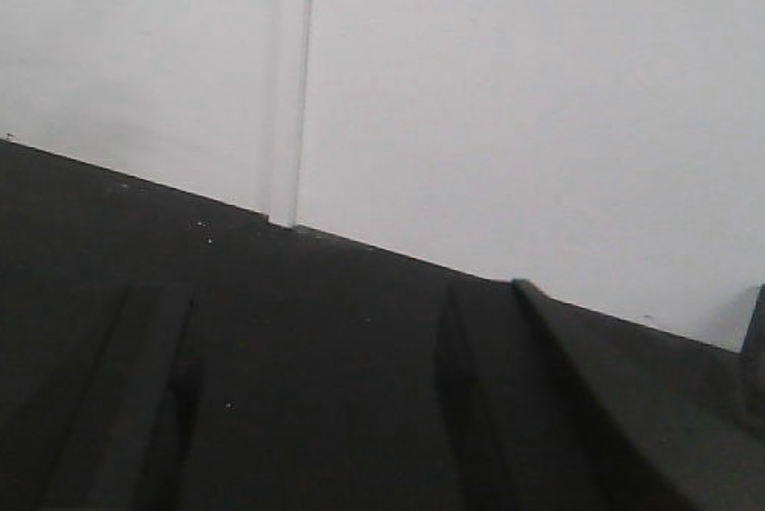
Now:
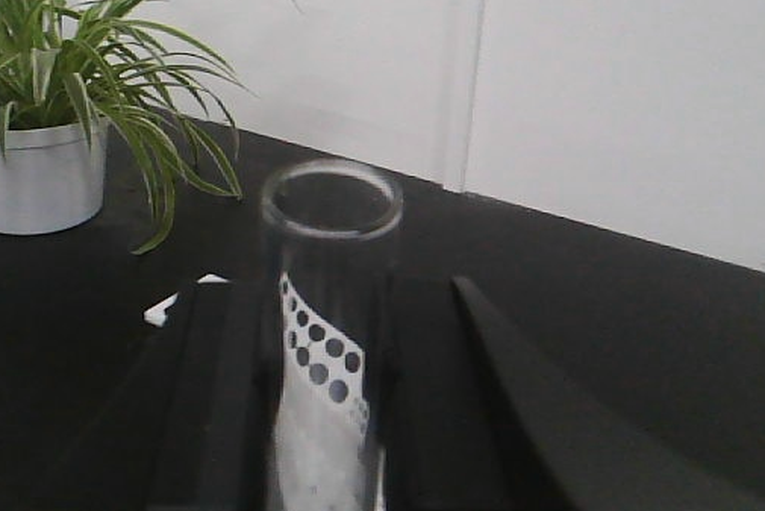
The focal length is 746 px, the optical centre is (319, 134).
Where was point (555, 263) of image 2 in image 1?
[394, 325]
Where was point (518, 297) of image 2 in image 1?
[338, 383]
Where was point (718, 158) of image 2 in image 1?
[594, 186]
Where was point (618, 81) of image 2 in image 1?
[474, 88]
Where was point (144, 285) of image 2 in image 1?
out of view
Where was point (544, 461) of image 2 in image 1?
on the gripper
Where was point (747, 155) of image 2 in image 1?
[628, 182]
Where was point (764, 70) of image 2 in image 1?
[647, 75]
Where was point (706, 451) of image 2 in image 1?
out of view
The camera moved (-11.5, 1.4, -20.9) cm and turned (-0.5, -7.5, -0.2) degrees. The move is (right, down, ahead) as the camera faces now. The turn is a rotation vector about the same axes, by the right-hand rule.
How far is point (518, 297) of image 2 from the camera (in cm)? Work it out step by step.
Match in image 1: (338, 383)
Lens distortion: small
With the camera's turn undone = (338, 383) rotated by (0.5, 7.5, 0.2) degrees = (436, 379)
Shift in x = 436 - 518 = -82 px
Pixels from centre = 436 - 319 = 117 px
Depth = (focal length * move right - pixels from centre * move ahead) / shift = (746 * (-11.5) - 117 * (-20.9)) / (-82) = (-8579 - (-2445.3)) / (-82) = -6133.7 / (-82) = 74.8 cm
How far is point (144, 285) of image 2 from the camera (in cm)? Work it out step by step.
Match in image 1: out of view, so can't triangulate
Estimated depth ≈ 74.3 cm
